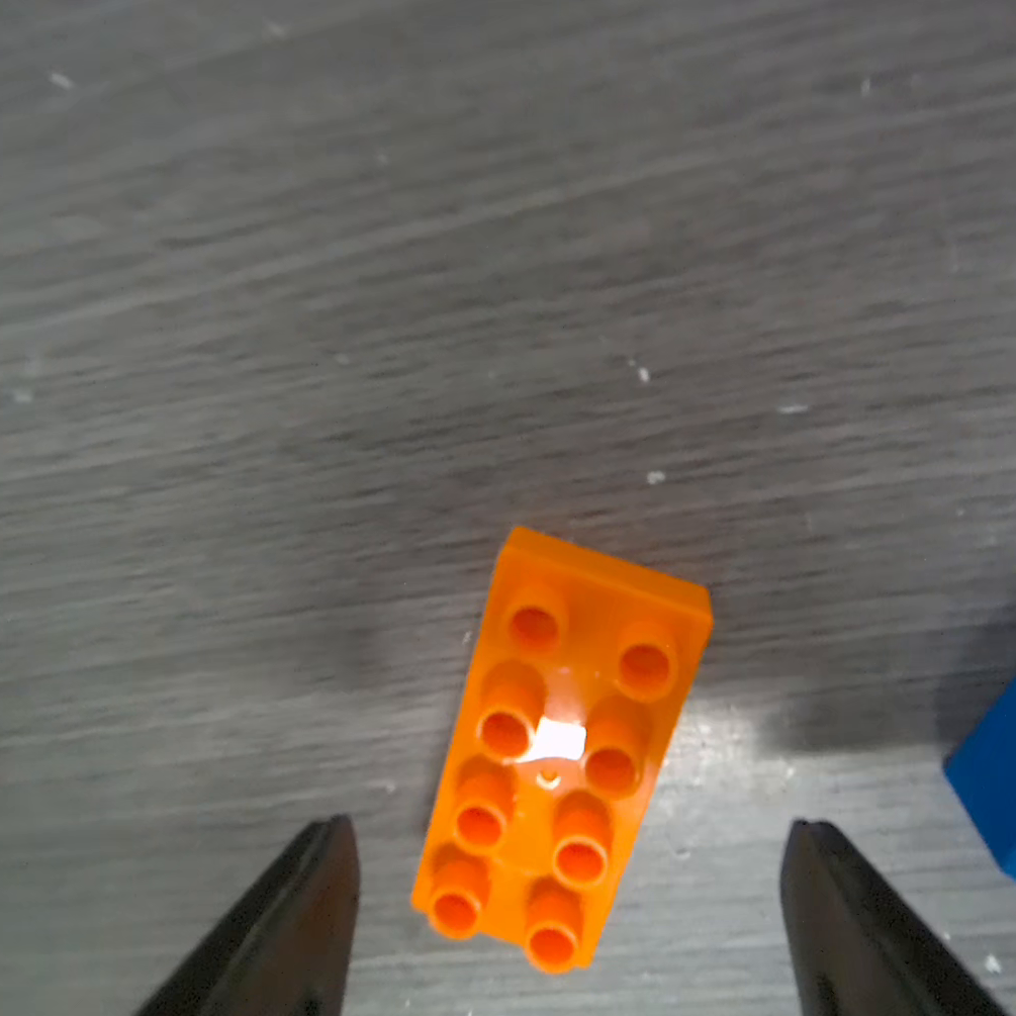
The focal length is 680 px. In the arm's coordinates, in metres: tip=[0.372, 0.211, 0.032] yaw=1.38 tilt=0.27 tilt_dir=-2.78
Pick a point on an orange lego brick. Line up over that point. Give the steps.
Orange lego brick: at (593, 631)
Spot straight below the gripper: (601, 824)
Error right in the image ≈ -0.002 m
Error up in the image ≈ 0.028 m
Image right, in the arm's axes = (cos(yaw), sin(yaw)) = (cos(1.38), sin(1.38)) = (0.190, 0.982)
Image up, in the arm's axes = (-sin(yaw), cos(yaw)) = (-0.982, 0.190)
Move = error right × image right + error up × image up = -0.002 × (0.190, 0.982) + 0.028 × (-0.982, 0.190) = (-0.028, 0.003) m
Target = tip + move = (0.372, 0.211) + (-0.028, 0.003) = (0.344, 0.214) m
Distance to move = √((-0.028)² + 0.003²) = 0.028 m
Lined up to begin with (within 0.02 m)? 0.028 ≥ 0.02, so no
